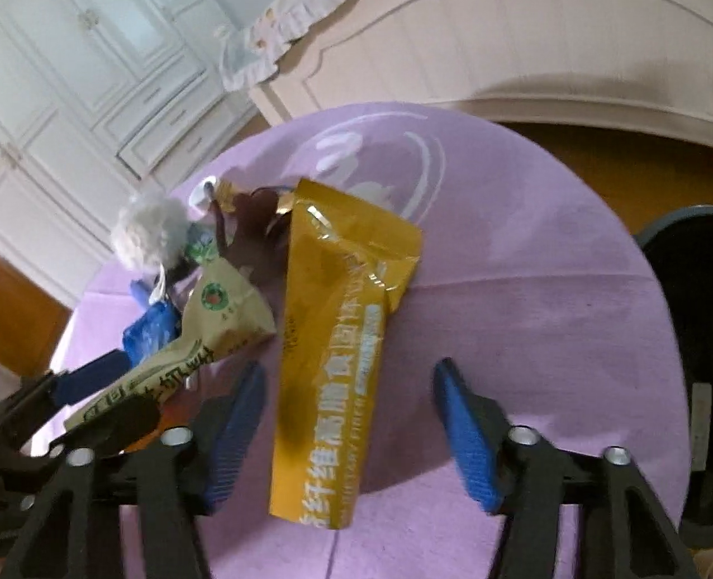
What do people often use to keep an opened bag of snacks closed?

A bag clip

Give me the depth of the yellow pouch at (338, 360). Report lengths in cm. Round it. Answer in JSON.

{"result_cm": 11}

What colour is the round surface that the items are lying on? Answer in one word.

Purple

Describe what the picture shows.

A gripper with blue pads reaches toward a golden-yellow packet with white writing on a round purple surface, with other small items beside it and white furniture behind.

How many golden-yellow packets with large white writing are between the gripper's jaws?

There is one golden-yellow packet between the jaws.

